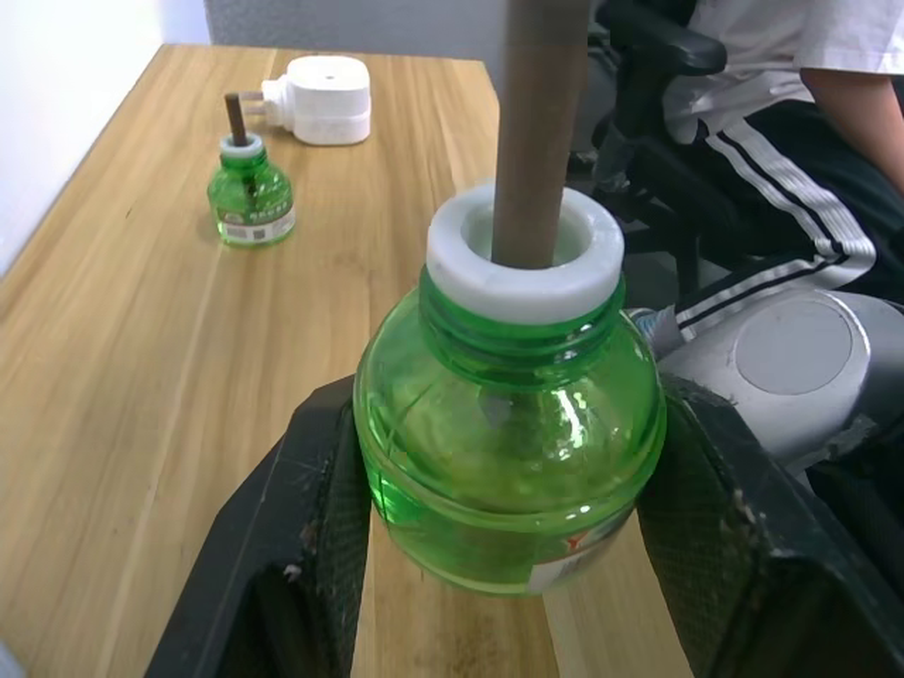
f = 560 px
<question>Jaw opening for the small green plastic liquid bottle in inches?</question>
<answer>The true width of the small green plastic liquid bottle is 1.6in.</answer>
